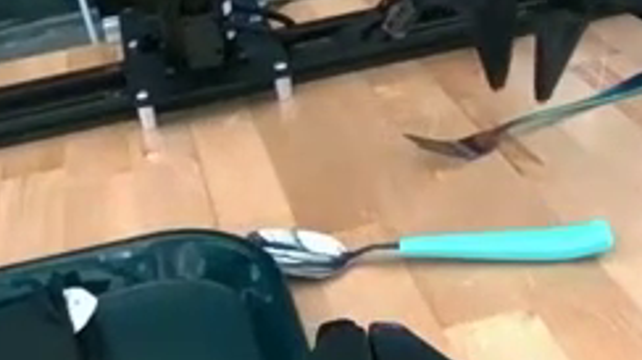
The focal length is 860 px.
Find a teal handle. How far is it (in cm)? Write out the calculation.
Pixel: (564, 243)
Edge pixels: (404, 255), (611, 238)
Apparent size = √((611 − 404)² + (255 − 238)²) = 208 px
Physical size ≈ 10.8 cm
Depth = focal length × physical size / apparent size = 860 × 10.8 / 208 = 44.7 cm
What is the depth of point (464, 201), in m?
0.512
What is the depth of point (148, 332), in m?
0.445
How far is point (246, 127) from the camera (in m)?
0.626
